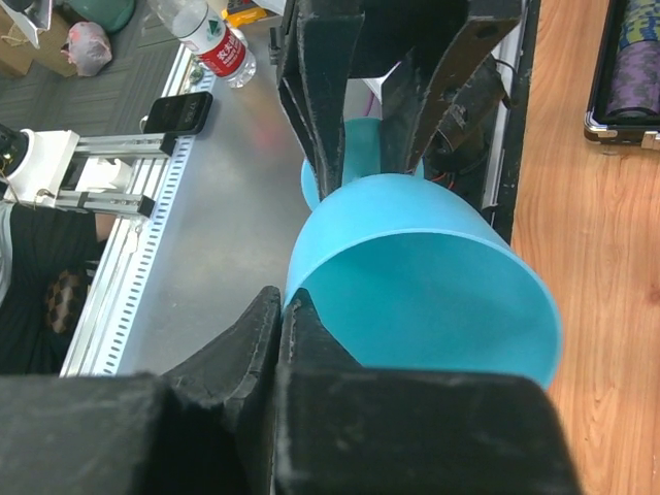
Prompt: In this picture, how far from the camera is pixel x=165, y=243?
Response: 25.9 inches, roughly.

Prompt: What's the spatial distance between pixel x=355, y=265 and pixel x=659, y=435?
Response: About 12.7 inches apart.

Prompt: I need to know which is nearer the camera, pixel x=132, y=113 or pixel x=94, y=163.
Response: Going with pixel x=94, y=163.

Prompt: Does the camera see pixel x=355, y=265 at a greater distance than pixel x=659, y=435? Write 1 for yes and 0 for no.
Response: 0

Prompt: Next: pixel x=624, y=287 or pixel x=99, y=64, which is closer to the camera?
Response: pixel x=624, y=287

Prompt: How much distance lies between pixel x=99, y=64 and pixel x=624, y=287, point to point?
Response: roughly 119.5 inches

